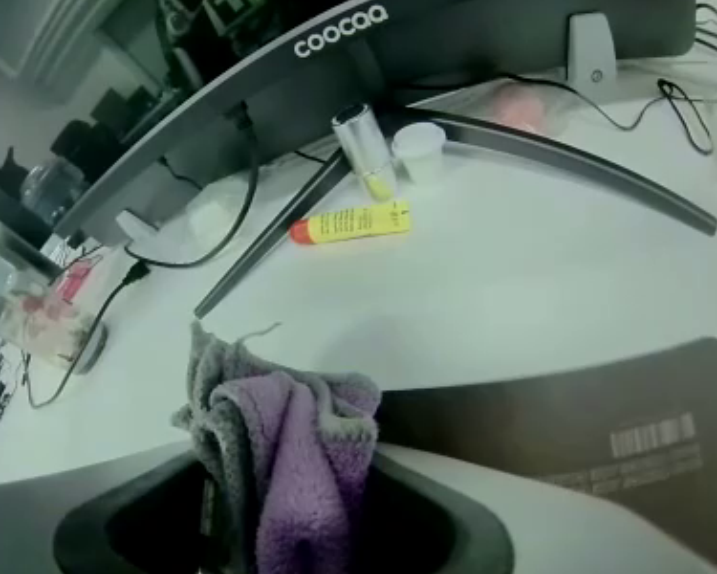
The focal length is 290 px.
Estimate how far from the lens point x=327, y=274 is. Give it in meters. It's 0.18 m away.
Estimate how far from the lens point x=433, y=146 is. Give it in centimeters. Depth: 17 cm.
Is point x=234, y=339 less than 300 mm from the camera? yes
